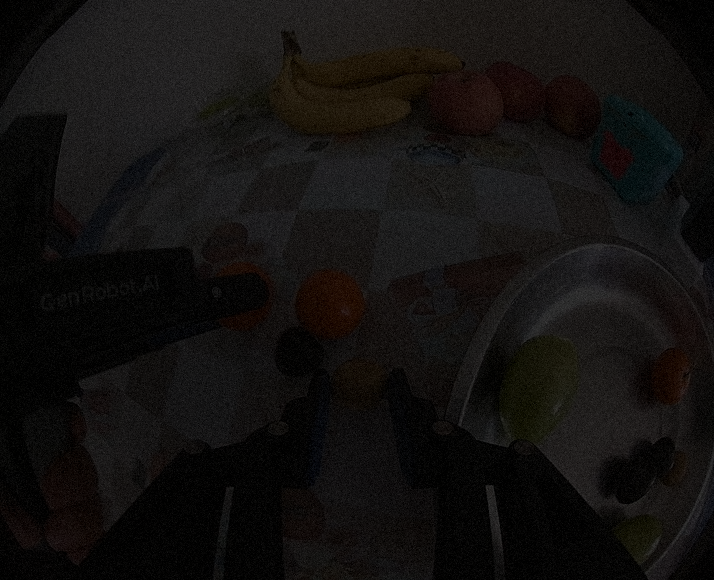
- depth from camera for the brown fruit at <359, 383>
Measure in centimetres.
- 12.0 cm
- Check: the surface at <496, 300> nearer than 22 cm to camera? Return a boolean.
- true
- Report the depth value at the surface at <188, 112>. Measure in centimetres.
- 32.1 cm
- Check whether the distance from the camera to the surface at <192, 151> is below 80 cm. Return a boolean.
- true
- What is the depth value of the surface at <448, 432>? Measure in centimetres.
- 7.5 cm
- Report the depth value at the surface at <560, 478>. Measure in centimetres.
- 4.8 cm
